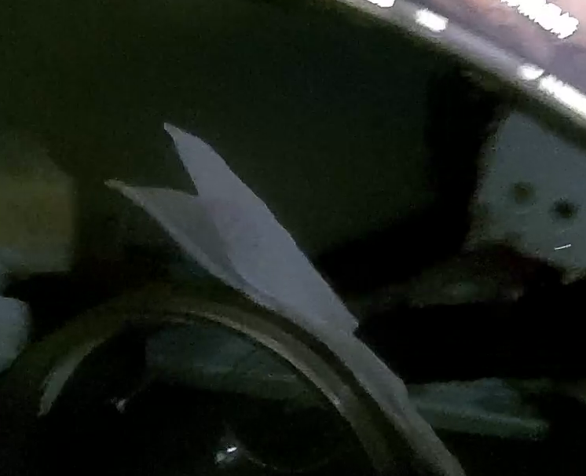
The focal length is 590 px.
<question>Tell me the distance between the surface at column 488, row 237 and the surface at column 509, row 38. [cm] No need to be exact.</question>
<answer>37 centimetres</answer>
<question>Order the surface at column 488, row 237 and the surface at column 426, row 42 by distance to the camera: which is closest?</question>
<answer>The surface at column 426, row 42</answer>
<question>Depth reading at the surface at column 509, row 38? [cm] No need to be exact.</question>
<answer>51 centimetres</answer>
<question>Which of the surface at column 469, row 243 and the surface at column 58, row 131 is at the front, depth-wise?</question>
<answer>The surface at column 58, row 131</answer>
